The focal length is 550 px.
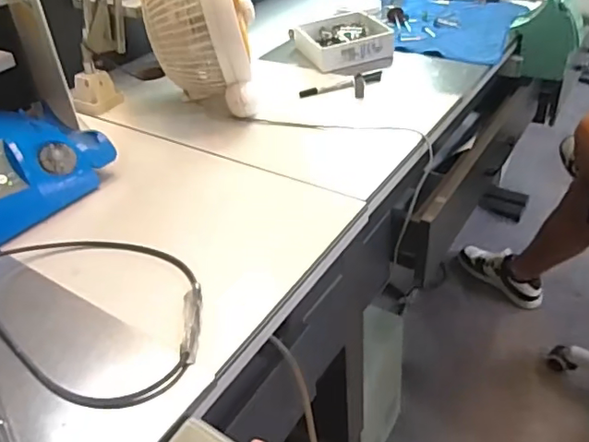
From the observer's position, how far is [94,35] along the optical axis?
79.7 centimetres

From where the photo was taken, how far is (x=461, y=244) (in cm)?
181.6

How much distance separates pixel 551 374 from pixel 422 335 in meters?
0.340

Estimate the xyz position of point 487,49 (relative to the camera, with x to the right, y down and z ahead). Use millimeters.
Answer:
(328, -295, 917)

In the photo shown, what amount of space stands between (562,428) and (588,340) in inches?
12.91

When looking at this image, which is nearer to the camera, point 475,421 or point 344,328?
point 344,328

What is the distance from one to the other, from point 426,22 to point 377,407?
794mm

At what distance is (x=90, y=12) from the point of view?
2.560 feet

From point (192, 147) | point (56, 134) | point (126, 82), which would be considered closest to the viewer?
point (56, 134)

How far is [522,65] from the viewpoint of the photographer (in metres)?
0.993

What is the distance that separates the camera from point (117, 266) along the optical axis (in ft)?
1.762

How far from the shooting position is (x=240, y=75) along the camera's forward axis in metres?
0.724

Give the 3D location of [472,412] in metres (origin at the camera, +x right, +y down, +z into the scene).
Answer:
(0.409, 0.439, 1.313)

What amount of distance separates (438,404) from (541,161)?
1098 mm

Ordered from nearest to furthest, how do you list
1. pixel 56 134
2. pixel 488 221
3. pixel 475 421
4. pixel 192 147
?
pixel 56 134, pixel 192 147, pixel 475 421, pixel 488 221

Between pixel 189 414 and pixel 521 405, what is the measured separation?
3.737ft

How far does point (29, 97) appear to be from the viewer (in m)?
0.822

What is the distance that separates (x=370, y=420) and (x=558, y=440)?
450 millimetres

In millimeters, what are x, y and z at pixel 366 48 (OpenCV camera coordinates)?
(119, -288, 887)

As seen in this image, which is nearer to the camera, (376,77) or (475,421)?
(376,77)

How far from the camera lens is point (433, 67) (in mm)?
868

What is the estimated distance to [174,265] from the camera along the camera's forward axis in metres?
0.537

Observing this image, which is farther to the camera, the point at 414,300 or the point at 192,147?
the point at 414,300
